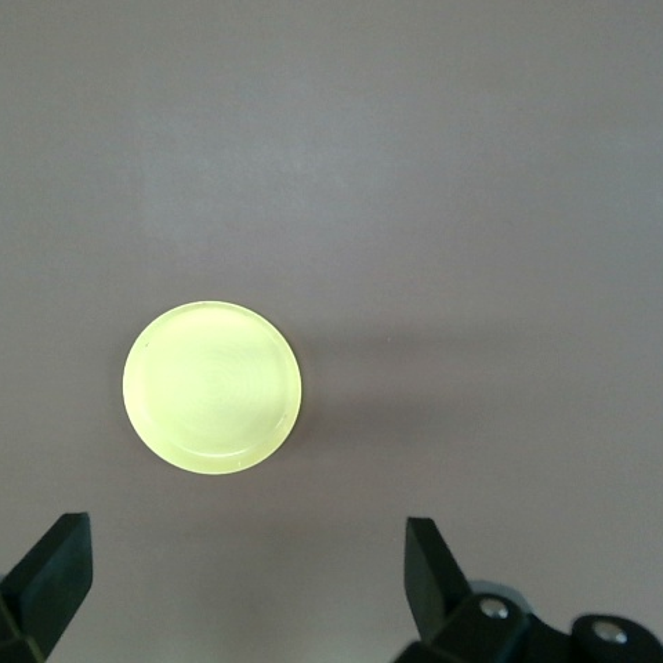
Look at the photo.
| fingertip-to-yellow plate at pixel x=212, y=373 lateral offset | left: 2.6 inches |
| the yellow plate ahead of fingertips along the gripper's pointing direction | 15.9 inches |
